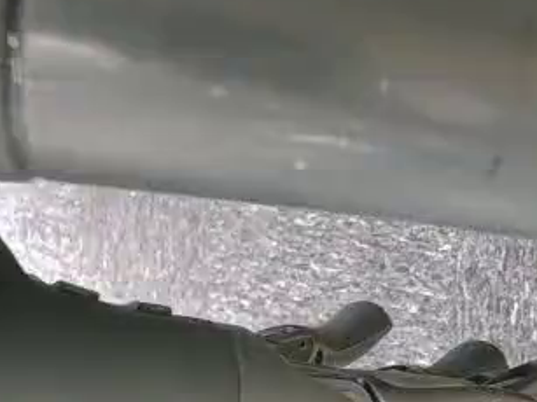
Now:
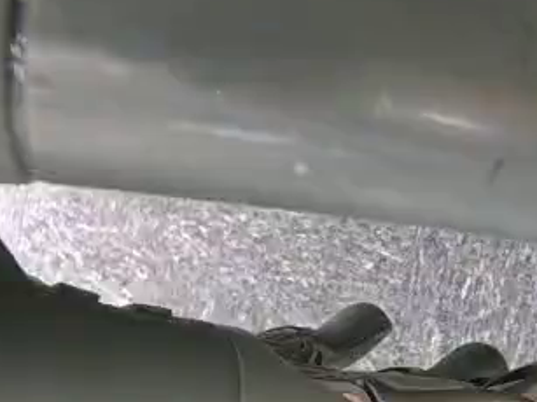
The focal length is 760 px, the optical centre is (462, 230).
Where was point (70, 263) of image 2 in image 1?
hidden
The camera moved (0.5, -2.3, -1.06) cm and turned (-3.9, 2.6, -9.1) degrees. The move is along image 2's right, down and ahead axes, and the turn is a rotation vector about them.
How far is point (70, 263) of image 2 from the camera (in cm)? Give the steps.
In image 1: hidden, so can't triangulate
Depth by eye ≈ 134.2 cm
